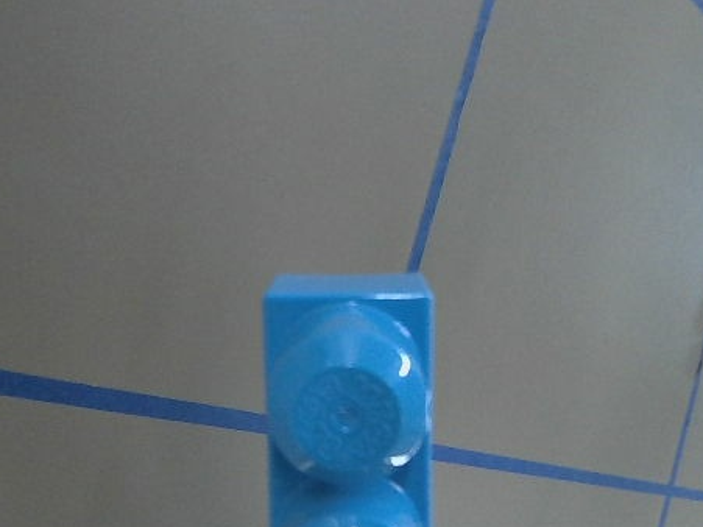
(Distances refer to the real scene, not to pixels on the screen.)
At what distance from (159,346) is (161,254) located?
1.67 inches

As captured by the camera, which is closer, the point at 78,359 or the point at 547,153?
the point at 78,359

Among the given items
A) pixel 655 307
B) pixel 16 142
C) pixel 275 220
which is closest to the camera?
pixel 16 142

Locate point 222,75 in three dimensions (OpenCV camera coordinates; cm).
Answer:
(-6.0, -8.8, 33.5)

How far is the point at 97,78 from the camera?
0.296 metres

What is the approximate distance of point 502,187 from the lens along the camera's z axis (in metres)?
0.478

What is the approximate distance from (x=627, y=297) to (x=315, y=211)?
1.063 ft

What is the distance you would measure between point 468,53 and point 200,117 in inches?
7.49

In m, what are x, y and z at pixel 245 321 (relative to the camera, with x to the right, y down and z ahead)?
(-0.053, 0.029, 0.358)

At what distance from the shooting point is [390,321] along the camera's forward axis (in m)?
0.158

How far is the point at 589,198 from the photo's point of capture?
1.791ft

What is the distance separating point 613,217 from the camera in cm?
56.9

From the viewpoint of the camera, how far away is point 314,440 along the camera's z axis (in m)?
0.145

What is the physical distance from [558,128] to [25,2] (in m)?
0.359

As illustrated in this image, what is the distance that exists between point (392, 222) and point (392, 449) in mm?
279

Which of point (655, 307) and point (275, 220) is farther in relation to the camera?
point (655, 307)

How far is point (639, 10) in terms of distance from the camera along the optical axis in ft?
1.842

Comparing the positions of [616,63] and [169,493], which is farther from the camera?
[616,63]

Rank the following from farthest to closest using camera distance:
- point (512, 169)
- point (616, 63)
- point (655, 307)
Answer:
point (655, 307), point (616, 63), point (512, 169)

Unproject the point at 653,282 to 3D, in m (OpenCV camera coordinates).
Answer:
(0.249, 0.016, 0.619)

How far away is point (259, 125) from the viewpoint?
1.153ft

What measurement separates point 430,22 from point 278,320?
30.6 centimetres

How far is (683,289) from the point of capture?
0.654 meters
